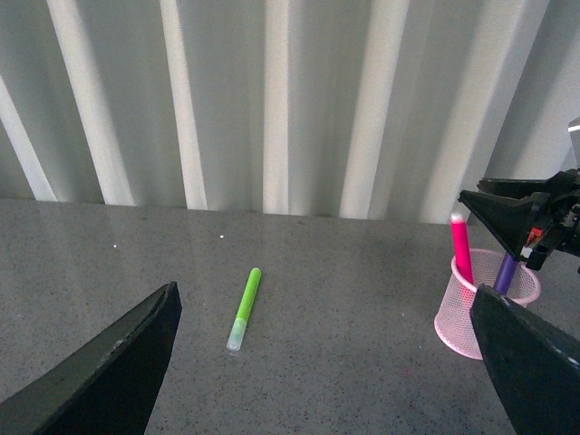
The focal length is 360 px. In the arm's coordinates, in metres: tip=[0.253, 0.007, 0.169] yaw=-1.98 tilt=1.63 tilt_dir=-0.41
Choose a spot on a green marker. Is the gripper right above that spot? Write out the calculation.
Green marker: at (234, 343)
Going straight down, the gripper lands: below the image
Gap right in the image ≈ -0.066 m
Gap up in the image ≈ 0.230 m
Image right, in the arm's axes = (cos(yaw), sin(yaw)) = (cos(-1.98), sin(-1.98)) = (-0.398, -0.917)
Image up, in the arm's axes = (-sin(yaw), cos(yaw)) = (0.917, -0.398)
Move = gap right × image right + gap up × image up = -0.066 × (-0.398, -0.917) + 0.230 × (0.917, -0.398) = (0.237, -0.031) m
Target = tip + move = (0.253, 0.007) + (0.237, -0.031) = (0.490, -0.024) m
Distance to move = √(0.237² + (-0.031)²) = 0.239 m
Lined up (within 0.02 m)? 0.239 ≥ 0.02, so no
